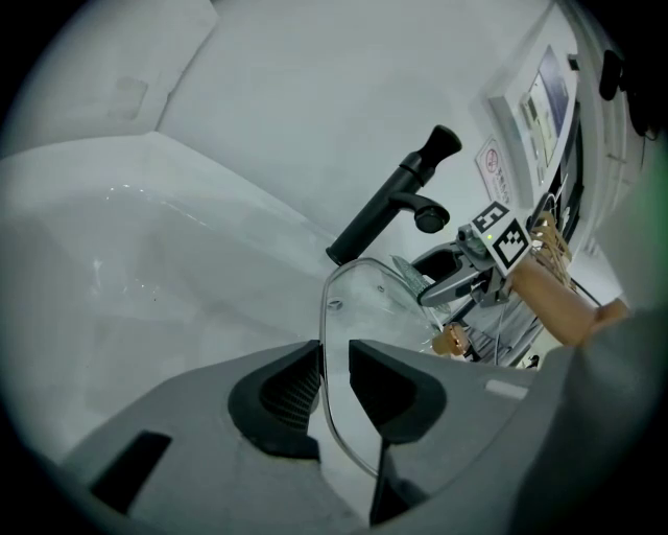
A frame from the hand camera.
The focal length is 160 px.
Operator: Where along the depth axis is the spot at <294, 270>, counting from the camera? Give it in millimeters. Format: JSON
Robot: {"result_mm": 174}
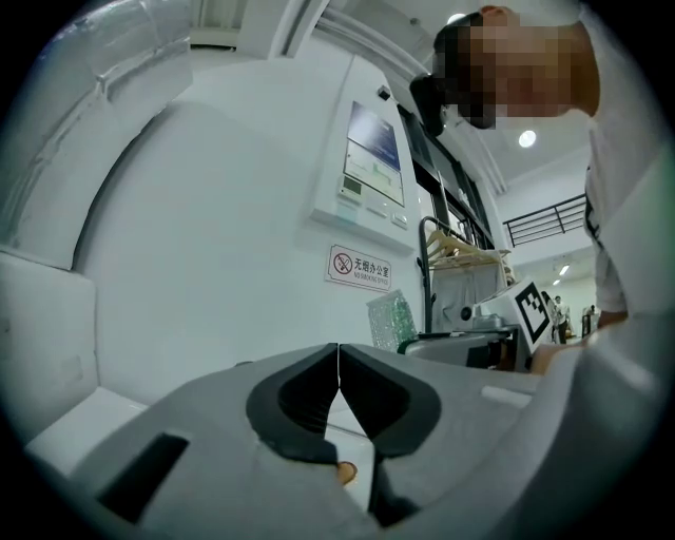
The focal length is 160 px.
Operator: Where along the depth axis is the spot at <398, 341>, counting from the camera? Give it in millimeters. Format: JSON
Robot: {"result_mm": 120}
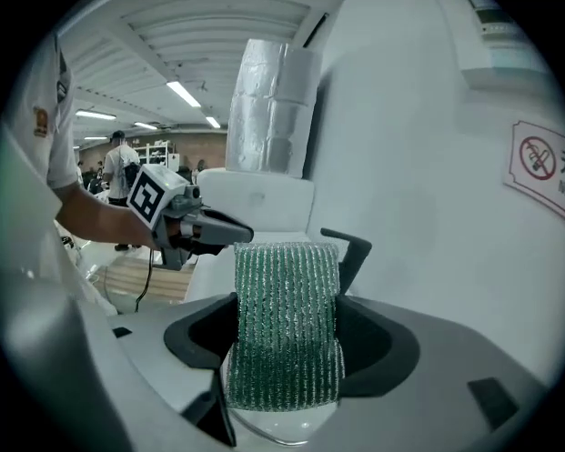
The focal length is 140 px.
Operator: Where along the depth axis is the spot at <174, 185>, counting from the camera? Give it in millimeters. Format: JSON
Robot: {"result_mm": 157}
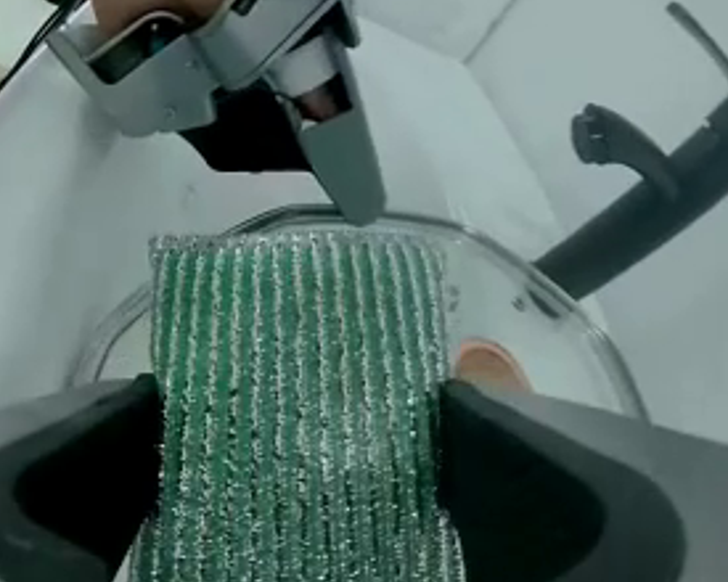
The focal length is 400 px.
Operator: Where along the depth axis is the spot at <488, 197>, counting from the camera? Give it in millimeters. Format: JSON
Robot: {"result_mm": 341}
